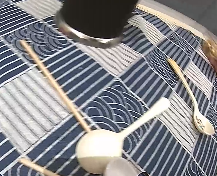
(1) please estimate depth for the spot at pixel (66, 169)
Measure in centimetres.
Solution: Approximately 16.9 centimetres.
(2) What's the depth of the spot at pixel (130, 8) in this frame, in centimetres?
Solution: The spot at pixel (130, 8) sits about 22.9 centimetres away.
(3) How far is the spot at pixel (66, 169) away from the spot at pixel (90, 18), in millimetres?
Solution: Straight line: 195 millimetres.
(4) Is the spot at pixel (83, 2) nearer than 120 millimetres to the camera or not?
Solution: no
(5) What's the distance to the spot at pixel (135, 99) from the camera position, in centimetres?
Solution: It's roughly 26.6 centimetres from the lens.
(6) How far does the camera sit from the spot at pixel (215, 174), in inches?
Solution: Depth: 10.1 inches.
